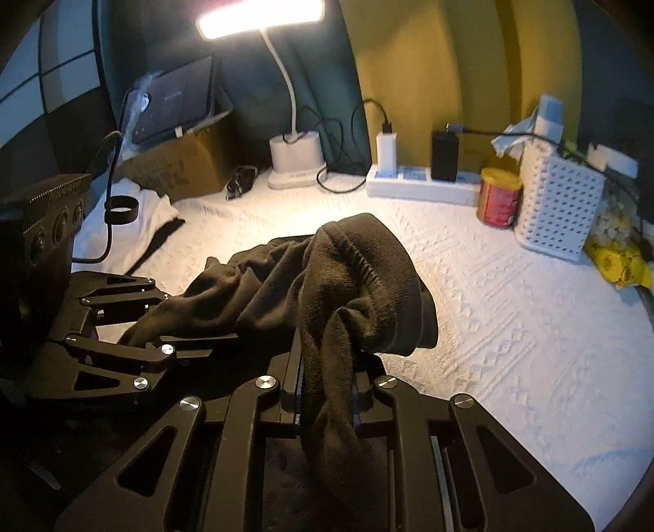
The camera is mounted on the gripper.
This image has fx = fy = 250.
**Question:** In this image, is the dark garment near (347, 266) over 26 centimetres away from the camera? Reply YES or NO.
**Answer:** NO

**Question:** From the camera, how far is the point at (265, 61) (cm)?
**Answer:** Around 31.0 centimetres.

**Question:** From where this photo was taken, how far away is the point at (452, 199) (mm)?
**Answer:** 305 millimetres, roughly.

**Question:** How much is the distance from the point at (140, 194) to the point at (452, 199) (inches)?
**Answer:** About 20.4 inches, straight-line.

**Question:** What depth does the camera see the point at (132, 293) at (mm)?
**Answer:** 140 millimetres.

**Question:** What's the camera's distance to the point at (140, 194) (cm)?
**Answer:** 36.3 centimetres.

